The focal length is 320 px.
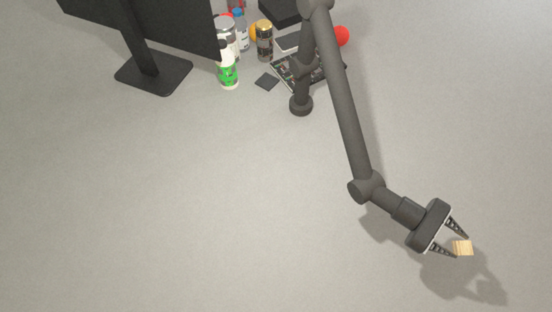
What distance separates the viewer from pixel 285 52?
110.8cm

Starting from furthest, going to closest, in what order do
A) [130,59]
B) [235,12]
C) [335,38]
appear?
[130,59]
[235,12]
[335,38]

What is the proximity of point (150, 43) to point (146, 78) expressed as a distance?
0.617 feet

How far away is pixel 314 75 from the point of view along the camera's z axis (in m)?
1.030

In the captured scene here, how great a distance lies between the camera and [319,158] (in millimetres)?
885

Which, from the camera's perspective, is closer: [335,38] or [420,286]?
[335,38]

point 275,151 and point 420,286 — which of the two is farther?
point 275,151

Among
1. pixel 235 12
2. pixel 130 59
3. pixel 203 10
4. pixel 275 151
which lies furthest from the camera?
pixel 130 59

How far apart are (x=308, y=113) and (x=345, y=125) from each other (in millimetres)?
317

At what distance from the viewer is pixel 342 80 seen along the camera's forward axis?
0.645 m

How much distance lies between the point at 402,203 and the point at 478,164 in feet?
1.269

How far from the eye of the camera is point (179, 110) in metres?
0.984

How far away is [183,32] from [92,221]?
535mm

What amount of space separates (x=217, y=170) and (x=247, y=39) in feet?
1.579

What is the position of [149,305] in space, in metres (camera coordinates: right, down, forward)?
(-0.274, 0.325, 0.700)

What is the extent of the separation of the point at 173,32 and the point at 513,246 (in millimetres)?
994

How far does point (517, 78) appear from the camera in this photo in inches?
40.31

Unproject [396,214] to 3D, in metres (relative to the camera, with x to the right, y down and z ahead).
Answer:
(0.235, 0.113, 0.630)

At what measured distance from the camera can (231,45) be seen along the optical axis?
101.3 centimetres

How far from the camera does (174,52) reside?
1.122 m

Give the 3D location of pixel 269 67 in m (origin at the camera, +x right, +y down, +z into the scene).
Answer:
(-0.023, -0.295, 1.074)

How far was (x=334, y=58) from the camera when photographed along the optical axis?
2.109 ft

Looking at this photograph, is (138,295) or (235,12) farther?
(235,12)
